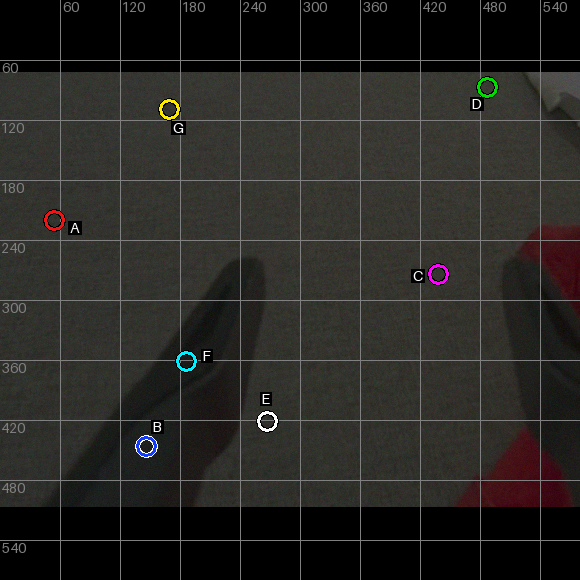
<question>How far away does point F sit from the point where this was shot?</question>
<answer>Approx. 88 mm</answer>
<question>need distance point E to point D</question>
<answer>Approx. 249 mm</answer>
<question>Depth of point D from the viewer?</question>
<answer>Approx. 337 mm</answer>
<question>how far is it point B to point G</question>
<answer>Approx. 269 mm</answer>
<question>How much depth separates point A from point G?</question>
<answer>Approx. 63 mm</answer>
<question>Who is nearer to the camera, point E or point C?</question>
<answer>Point E</answer>
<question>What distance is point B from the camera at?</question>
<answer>Approx. 77 mm</answer>
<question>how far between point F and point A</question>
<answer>Approx. 187 mm</answer>
